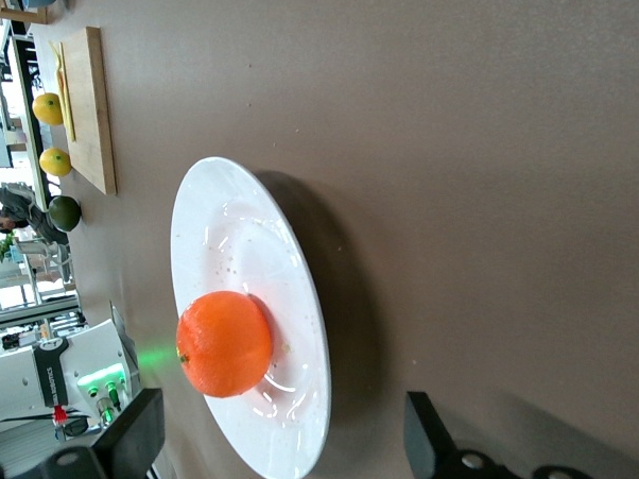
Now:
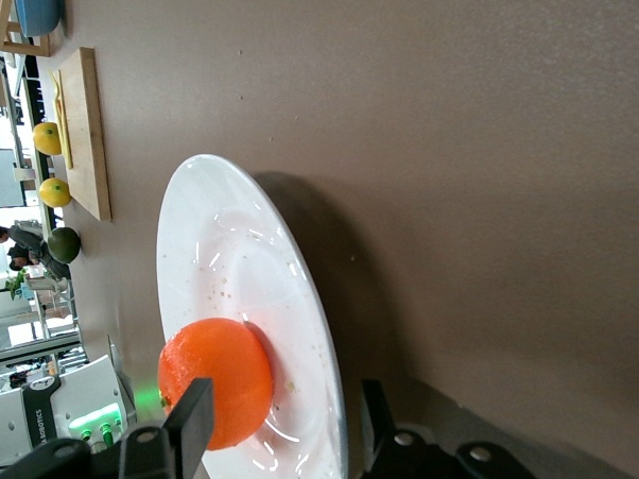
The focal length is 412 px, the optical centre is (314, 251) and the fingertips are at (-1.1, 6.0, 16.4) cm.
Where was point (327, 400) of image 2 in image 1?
[316, 359]
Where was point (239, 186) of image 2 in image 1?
[245, 183]
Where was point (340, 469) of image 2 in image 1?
[324, 413]
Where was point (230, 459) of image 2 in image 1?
[235, 406]
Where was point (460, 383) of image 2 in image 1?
[419, 349]
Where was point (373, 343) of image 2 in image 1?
[353, 316]
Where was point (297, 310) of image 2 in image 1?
[294, 287]
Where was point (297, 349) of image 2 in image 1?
[293, 318]
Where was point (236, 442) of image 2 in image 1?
[241, 391]
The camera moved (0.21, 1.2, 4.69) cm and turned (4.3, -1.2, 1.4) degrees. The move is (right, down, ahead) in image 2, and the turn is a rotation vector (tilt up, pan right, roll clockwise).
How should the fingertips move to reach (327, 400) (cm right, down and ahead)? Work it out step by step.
Same point in image 1: (316, 359)
Lens distortion: small
Corrected for the turn = (316, 359) rotated by (-4.3, 1.2, -1.4) degrees = (328, 393)
Disparity in y = 393 - 400 = -7 px, too small to triangulate
Depth ~ 15.6 cm
Right of the camera = (x - centre x) * depth / focal length = (327 - 314) * 15.6 / 412 = 0.5 cm
Down from the camera = (y - centre y) * depth / focal length = (400 - 251) * 15.6 / 412 = 5.6 cm
From the fingertips = (right, down, depth) - fingertips = (0.5, 5.6, 15.6) - (-1.1, 6.0, 16.4) = (1.6, -0.4, -0.8) cm
Between the fingers? yes
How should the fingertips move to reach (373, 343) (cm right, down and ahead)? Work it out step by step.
Same point in image 1: (353, 316)
Lens distortion: small
Corrected for the turn = (353, 316) rotated by (-4.3, 1.2, -1.4) degrees = (364, 347)
Disparity in x = 364 - 373 = -9 px, too small to triangulate
Depth ~ 17.9 cm
Right of the camera = (x - centre x) * depth / focal length = (373 - 314) * 17.9 / 412 = 2.6 cm
Down from the camera = (y - centre y) * depth / focal length = (343 - 251) * 17.9 / 412 = 4.0 cm
From the fingertips = (right, down, depth) - fingertips = (2.6, 4.0, 17.9) - (-1.1, 6.0, 16.4) = (3.7, -2.0, 1.5) cm
Between the fingers? no
